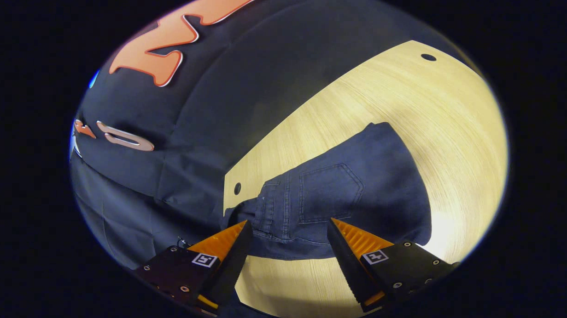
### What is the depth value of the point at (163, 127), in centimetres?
35.9

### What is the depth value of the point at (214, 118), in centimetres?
40.8

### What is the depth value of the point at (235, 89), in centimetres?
34.0

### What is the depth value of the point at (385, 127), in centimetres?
21.0

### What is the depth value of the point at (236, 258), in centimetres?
8.5

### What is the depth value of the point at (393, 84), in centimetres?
22.6

